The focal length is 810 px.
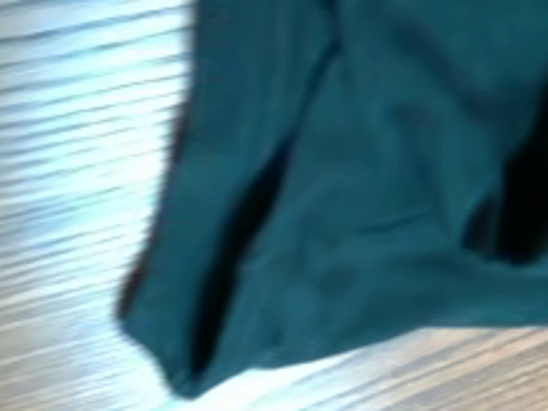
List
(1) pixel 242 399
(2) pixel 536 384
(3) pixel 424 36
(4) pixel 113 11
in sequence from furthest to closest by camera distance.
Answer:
(2) pixel 536 384, (1) pixel 242 399, (3) pixel 424 36, (4) pixel 113 11

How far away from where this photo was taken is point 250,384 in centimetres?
26.3

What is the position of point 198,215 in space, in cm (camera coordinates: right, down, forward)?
(-1.9, 0.3, 20.4)

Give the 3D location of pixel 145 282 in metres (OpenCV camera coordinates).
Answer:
(-0.034, 0.021, 0.215)

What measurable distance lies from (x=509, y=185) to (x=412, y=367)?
9.6 cm

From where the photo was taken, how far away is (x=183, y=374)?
234 millimetres

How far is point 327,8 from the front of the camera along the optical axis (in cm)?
17.8

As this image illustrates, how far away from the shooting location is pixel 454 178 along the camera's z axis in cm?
21.0

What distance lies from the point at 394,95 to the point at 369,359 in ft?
0.364

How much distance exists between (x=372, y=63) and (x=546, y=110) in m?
0.049

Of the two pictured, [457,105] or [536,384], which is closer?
[457,105]

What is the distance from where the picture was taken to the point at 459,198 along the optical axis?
21.0 cm

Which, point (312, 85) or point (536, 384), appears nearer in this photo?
point (312, 85)

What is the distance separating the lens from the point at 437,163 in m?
0.210

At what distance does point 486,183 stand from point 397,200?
0.076 feet

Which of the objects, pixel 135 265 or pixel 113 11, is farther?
pixel 135 265

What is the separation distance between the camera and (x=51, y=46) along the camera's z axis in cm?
16.5

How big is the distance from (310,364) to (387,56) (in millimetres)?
117

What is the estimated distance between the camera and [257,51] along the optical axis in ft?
0.587

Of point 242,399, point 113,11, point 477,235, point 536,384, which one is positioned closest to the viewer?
point 113,11

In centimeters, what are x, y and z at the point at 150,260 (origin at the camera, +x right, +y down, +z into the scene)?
(-3.3, 1.5, 21.2)

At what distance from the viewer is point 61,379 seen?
23.3 centimetres

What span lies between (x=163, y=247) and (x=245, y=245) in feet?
0.070
